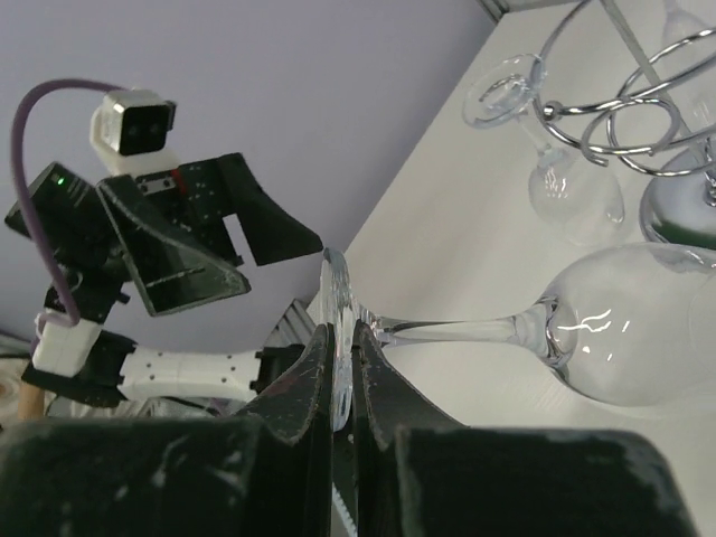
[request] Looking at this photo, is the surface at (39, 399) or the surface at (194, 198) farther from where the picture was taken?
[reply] The surface at (39, 399)
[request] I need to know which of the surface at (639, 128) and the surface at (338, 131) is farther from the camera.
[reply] The surface at (338, 131)
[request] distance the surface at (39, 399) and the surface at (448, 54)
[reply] About 37.5 inches
